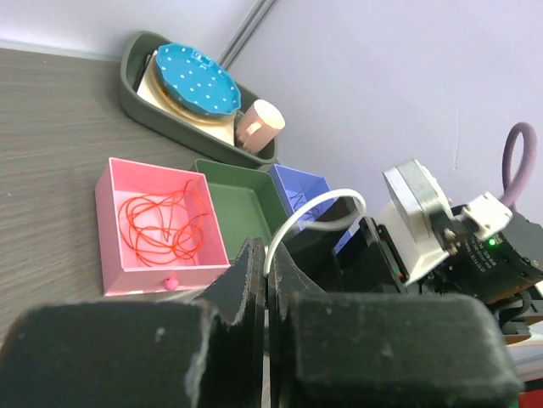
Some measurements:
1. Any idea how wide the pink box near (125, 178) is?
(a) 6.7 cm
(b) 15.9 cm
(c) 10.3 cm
(b) 15.9 cm
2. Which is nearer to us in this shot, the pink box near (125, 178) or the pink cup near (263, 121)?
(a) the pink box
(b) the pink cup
(a) the pink box
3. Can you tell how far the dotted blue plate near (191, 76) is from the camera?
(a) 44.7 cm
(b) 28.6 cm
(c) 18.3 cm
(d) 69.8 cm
(d) 69.8 cm
